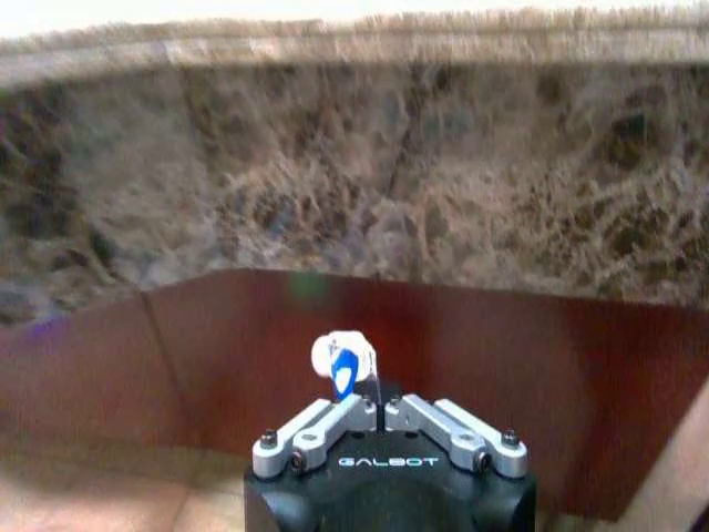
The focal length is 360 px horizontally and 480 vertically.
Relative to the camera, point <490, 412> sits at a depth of 0.514 metres.
